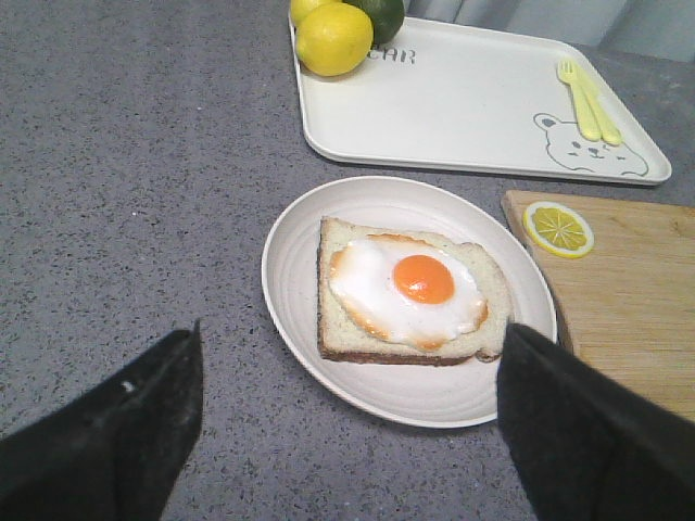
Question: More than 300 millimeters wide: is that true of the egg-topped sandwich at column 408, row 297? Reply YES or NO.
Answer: NO.

